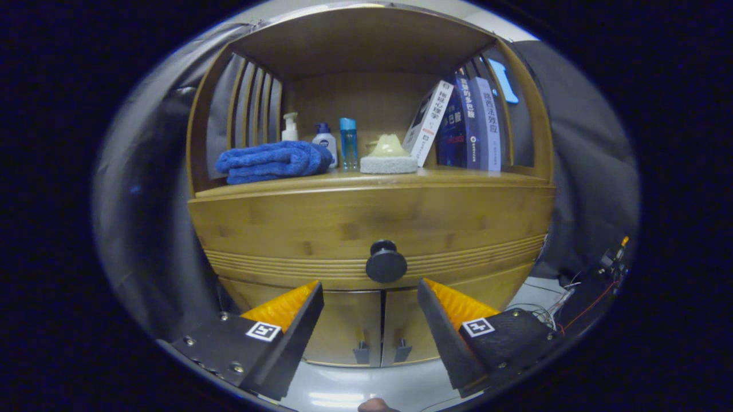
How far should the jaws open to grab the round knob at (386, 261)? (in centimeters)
3.6cm

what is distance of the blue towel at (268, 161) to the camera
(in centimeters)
22.9cm

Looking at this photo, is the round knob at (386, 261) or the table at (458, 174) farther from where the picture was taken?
the table

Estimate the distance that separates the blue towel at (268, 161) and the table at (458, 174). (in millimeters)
254mm

